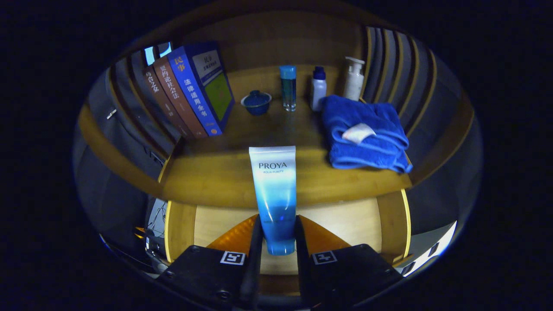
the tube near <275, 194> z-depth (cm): 11.0
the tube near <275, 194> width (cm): 3.2
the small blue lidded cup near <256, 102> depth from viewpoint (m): 0.302
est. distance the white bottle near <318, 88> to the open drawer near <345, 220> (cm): 35.6
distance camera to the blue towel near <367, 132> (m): 0.184
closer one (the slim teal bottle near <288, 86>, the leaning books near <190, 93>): leaning books
